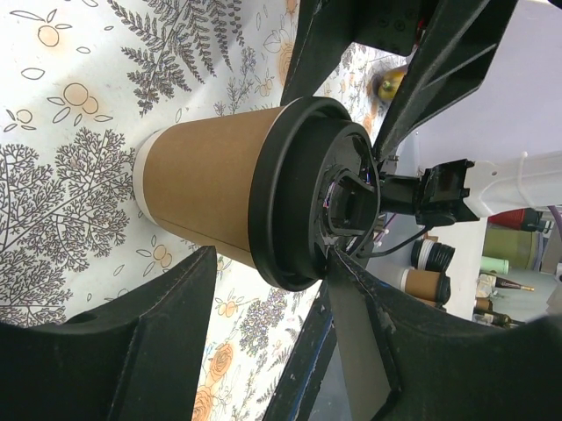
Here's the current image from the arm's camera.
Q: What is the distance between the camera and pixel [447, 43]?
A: 14.4 cm.
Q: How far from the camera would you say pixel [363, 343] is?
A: 8.8 cm.
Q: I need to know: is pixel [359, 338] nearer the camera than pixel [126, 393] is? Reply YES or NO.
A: NO.
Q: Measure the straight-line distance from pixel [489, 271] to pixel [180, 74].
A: 288.2 cm.
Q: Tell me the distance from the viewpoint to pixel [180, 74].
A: 20.3 cm.
